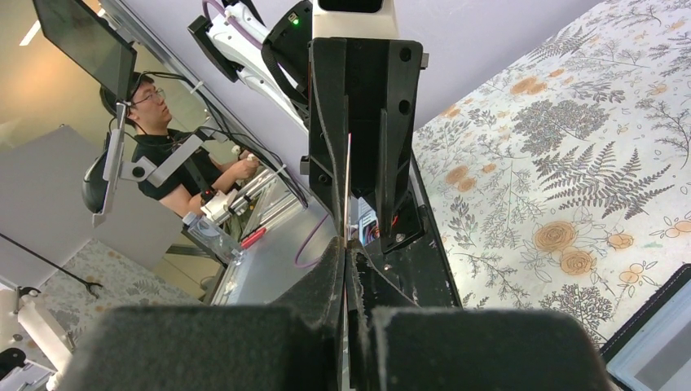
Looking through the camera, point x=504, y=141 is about 53.5 cm away.
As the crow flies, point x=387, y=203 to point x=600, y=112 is 40.3 cm.
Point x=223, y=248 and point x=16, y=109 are 234.5 cm apart.
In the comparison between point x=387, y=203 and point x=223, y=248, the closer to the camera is point x=387, y=203.
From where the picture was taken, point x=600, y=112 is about 44.0 cm away.
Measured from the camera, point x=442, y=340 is 3.1 cm away.
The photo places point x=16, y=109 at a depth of 223.9 cm.
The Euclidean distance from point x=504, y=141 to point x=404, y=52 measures 37.6 cm.
